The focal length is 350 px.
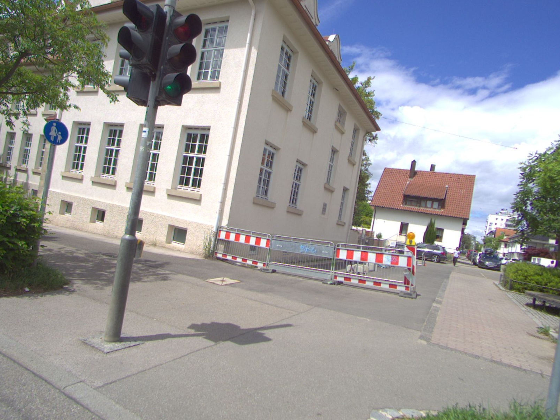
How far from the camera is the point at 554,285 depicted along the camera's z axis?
14.4 metres

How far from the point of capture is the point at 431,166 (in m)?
42.5

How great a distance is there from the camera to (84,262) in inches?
315

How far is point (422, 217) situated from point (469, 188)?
634 cm

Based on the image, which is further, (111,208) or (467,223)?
(467,223)

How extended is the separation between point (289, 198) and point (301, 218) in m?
1.90

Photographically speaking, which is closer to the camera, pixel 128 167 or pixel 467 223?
pixel 128 167

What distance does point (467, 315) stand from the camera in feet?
25.3

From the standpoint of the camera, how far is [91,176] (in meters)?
15.5

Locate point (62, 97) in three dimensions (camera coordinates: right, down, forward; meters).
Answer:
(-5.55, -2.75, 8.68)

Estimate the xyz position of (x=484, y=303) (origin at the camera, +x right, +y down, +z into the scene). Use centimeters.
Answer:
(597, 263, 1021)

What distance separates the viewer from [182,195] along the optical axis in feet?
41.9

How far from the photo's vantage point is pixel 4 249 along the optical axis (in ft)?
15.5

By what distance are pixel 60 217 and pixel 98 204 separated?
9.10ft

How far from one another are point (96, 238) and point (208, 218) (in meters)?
4.66

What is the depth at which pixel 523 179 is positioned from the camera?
51.2ft

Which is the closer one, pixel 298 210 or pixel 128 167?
pixel 128 167

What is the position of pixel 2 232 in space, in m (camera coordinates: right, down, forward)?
(-3.88, 0.30, 4.71)

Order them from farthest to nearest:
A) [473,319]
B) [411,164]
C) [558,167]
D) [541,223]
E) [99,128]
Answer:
1. [411,164]
2. [541,223]
3. [99,128]
4. [558,167]
5. [473,319]

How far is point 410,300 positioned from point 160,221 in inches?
365

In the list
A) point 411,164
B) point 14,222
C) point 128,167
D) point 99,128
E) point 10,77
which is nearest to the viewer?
point 14,222

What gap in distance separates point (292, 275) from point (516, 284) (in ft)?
34.6

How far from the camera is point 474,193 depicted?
3845 centimetres
